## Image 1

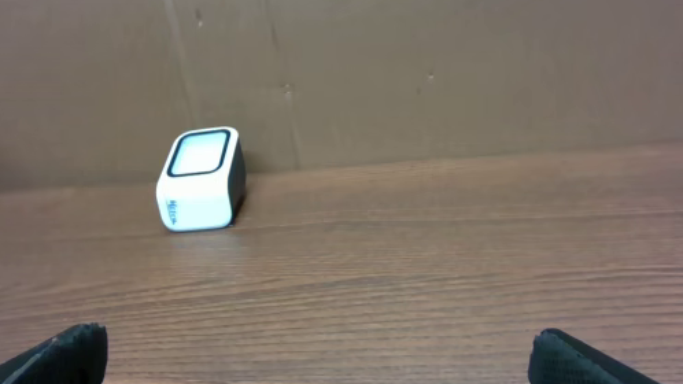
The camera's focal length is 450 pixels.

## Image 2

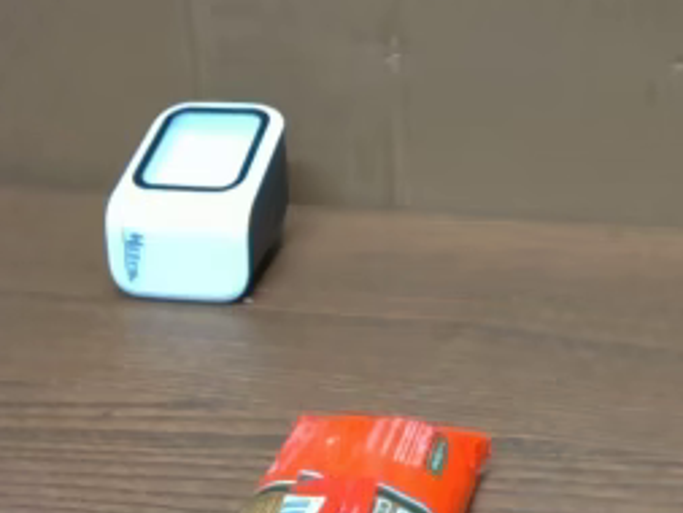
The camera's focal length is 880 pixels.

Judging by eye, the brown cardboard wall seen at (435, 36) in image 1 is 53 cm from the camera.
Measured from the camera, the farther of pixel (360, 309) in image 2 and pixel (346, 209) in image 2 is pixel (346, 209) in image 2.
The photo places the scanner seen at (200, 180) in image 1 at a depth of 50 cm.
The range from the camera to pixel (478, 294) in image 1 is 37 cm.
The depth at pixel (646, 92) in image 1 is 53 cm.
